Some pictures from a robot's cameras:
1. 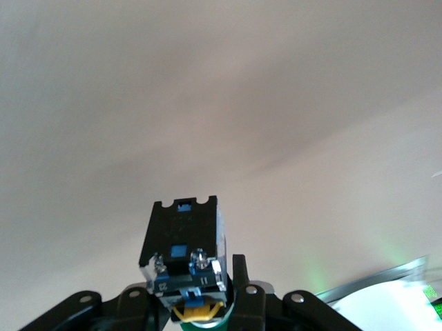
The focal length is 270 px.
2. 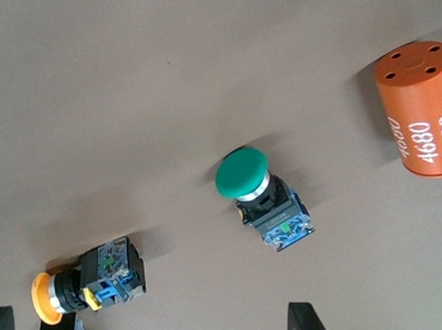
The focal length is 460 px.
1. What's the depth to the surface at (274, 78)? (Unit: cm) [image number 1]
18.4
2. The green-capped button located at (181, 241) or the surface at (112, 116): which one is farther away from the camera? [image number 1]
surface at (112, 116)
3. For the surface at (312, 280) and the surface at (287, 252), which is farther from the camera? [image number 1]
surface at (312, 280)
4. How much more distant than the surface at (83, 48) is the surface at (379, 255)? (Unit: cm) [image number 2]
15.7
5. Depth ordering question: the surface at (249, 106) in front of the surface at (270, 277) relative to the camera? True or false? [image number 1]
true
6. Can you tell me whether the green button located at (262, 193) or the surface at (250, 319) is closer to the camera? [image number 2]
green button located at (262, 193)
